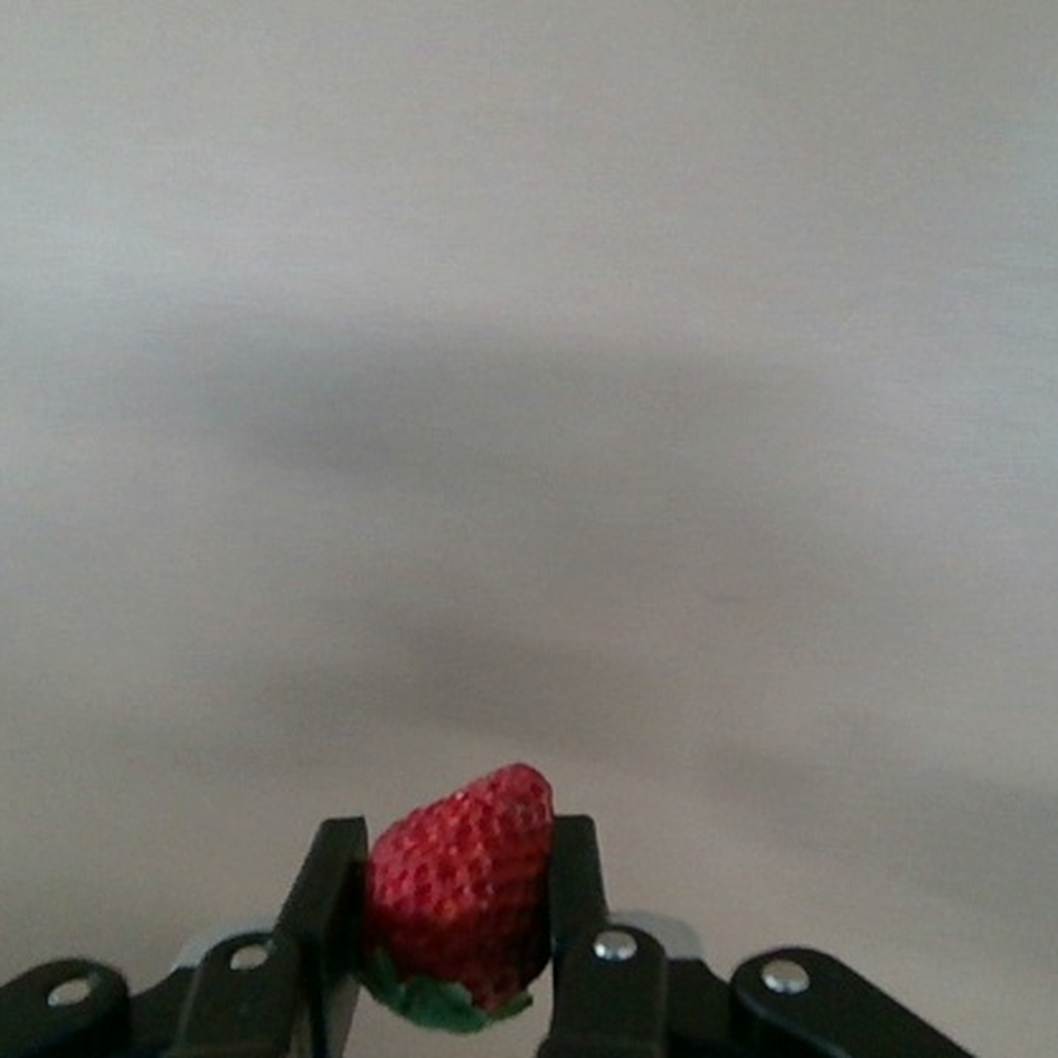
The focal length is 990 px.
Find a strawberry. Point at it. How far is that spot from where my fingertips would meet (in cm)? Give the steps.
Where the fingertips would meet: pixel (456, 868), depth ≈ 16.4 cm
Strawberry: pixel (457, 886), depth ≈ 14.0 cm
Ahead = object depth - fingertip depth = 14.0 - 16.4 = -2.4 cm
Right of the fingertips ≈ 0.2 cm
Down from the fingertips ≈ -0.6 cm
Total distance = sqrt(ahead^2 + right^2 + down^2) = sqrt((-2.4)^2 + 0.2^2 + (-0.6)^2) = 2.5 cm
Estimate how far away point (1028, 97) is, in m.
0.206
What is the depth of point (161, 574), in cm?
28.1
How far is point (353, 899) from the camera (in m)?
0.143
